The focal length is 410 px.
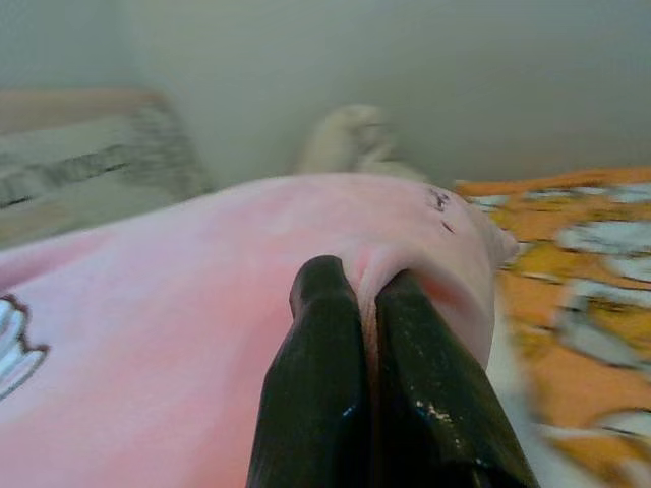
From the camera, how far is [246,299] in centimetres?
12.5

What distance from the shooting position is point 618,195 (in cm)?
81.6

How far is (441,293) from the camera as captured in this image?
0.350 feet

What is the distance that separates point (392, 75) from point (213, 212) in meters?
0.846

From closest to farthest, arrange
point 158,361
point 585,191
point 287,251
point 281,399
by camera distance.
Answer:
point 281,399 < point 158,361 < point 287,251 < point 585,191

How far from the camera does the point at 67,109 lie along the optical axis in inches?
37.23

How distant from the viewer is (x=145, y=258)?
0.159 meters

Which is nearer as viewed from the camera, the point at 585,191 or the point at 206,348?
the point at 206,348

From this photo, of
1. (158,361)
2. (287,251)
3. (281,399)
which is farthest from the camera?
(287,251)

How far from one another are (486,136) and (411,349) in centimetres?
96.5

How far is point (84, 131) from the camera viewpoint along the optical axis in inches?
37.88

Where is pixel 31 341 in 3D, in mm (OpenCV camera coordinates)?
(-97, 33, 139)

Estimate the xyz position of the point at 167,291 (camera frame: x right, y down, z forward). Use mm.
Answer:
(-51, 16, 137)

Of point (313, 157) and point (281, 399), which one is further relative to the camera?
point (313, 157)

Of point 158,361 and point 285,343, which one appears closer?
point 285,343

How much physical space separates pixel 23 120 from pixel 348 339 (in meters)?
1.041

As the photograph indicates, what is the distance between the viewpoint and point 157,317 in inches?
5.00

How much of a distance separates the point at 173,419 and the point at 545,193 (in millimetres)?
926

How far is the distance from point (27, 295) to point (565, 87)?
3.305ft

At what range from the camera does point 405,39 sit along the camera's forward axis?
2.900 ft

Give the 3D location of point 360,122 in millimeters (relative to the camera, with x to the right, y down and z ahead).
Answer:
(86, -273, 944)

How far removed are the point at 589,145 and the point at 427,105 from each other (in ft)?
1.171

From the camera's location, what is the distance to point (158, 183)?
1.114 m
